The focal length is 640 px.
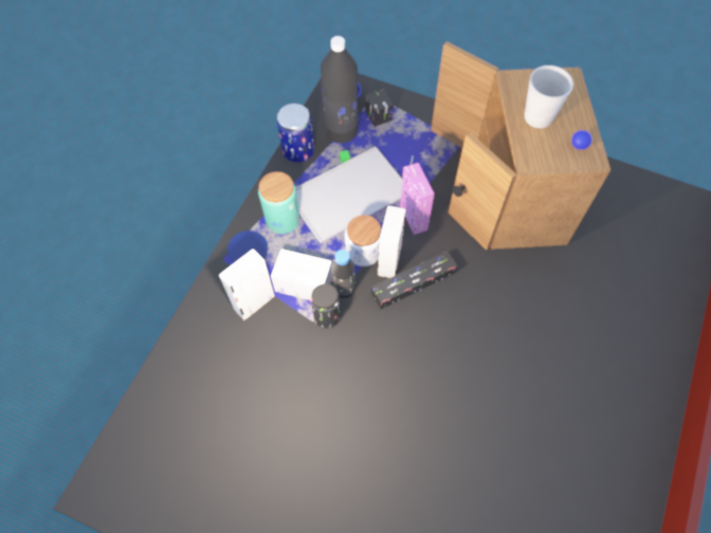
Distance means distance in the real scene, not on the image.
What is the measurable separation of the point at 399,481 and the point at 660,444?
56.1 cm

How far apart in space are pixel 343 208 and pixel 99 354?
50.14 inches

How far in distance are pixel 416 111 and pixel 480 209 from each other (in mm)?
435

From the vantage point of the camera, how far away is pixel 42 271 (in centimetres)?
254.1

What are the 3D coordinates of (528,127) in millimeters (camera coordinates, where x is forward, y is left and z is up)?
(1346, -366, 294)

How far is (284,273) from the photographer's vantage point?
4.744 ft

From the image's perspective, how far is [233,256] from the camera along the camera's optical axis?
155.3cm

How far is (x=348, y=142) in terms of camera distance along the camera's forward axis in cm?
171.3

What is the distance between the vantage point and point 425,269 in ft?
4.906

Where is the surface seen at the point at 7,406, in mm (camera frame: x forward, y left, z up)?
(2297, 1218, -491)

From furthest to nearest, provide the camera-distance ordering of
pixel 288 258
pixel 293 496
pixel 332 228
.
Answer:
pixel 332 228 > pixel 288 258 > pixel 293 496

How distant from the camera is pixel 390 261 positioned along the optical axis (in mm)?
1455

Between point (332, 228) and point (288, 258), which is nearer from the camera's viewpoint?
point (288, 258)

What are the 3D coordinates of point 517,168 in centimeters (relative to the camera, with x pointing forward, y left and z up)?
(129.8, -33.1, 20.0)

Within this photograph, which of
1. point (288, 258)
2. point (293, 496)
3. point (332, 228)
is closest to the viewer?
point (293, 496)

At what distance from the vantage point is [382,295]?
1465 mm

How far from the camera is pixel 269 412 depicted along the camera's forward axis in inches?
54.43

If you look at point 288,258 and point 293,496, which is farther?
point 288,258

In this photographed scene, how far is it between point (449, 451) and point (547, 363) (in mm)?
302

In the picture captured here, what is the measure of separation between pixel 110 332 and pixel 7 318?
39.4 cm

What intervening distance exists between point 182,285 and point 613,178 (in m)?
1.617

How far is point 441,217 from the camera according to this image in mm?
1604
